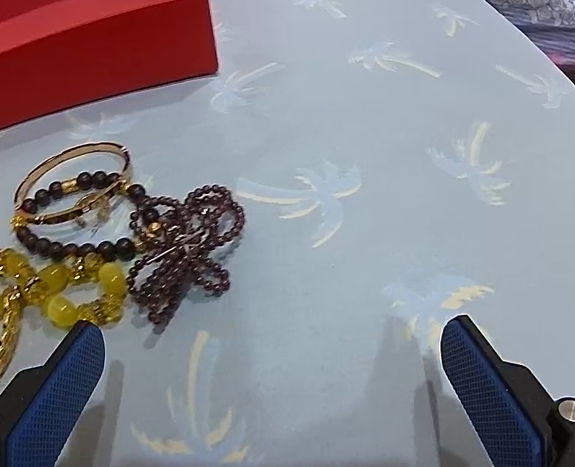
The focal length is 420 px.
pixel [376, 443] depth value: 11.2 cm
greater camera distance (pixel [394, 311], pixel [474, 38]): pixel [474, 38]
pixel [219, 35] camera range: 25.5 cm
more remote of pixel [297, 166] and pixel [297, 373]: pixel [297, 166]
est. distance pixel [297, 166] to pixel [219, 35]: 13.7 cm
